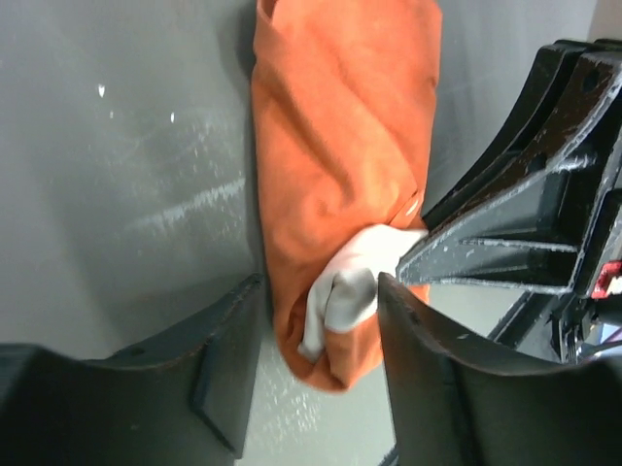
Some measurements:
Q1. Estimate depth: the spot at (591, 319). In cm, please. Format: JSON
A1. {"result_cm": 39.9}

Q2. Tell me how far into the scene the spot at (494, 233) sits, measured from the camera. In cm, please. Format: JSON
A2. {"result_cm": 17.1}

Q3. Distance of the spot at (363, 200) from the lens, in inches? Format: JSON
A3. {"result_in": 6.0}

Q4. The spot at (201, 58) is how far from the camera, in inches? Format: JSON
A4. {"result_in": 5.1}

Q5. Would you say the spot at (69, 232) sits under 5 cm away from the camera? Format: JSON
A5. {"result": false}

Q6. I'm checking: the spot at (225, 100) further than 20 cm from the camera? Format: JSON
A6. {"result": false}

